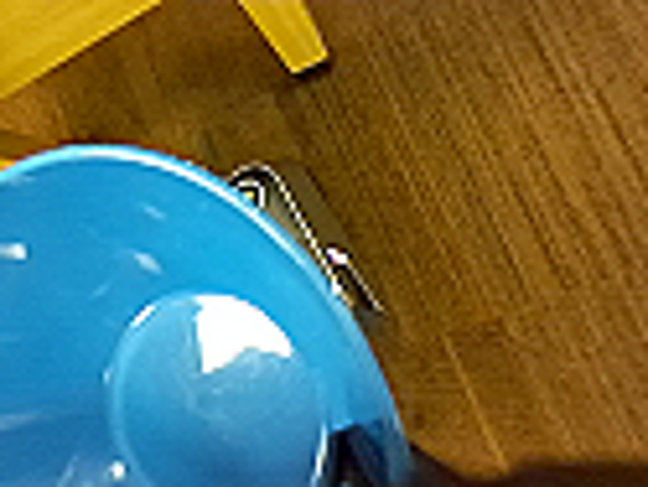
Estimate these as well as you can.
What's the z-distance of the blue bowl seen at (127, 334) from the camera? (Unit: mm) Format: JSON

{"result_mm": 197}

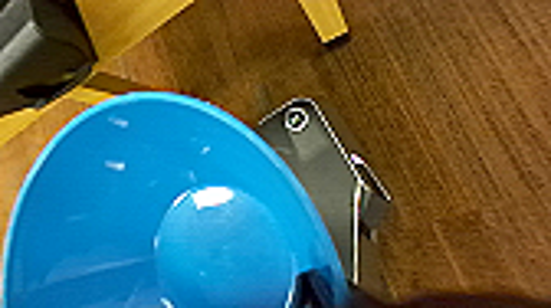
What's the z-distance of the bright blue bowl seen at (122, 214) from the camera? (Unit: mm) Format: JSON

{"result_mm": 190}

